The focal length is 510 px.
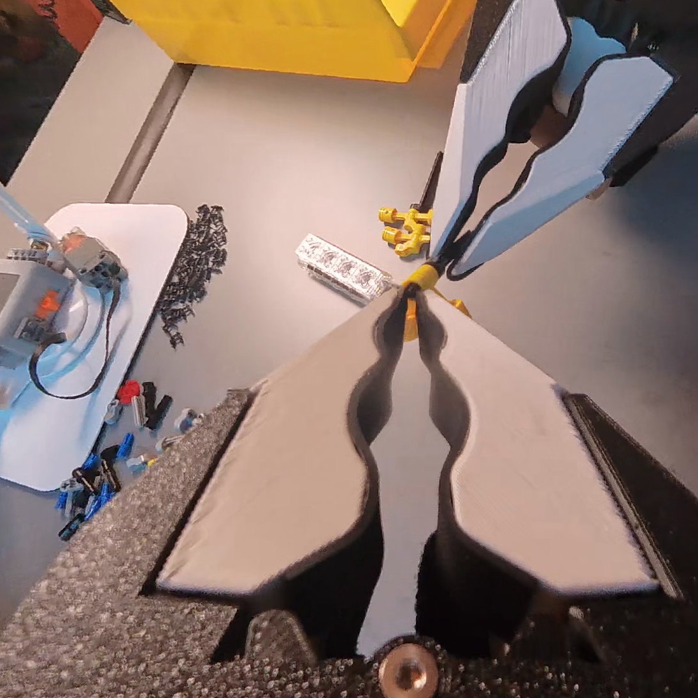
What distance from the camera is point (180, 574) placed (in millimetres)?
69

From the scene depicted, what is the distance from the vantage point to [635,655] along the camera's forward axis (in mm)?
53

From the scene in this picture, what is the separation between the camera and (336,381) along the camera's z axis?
10.2 cm

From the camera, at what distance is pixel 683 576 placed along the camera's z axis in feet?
0.197

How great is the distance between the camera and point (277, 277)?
365 mm

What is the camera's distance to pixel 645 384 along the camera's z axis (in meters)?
0.235

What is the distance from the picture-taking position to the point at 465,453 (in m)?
0.082

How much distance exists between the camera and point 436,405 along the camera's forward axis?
0.108m

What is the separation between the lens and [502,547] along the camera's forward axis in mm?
67
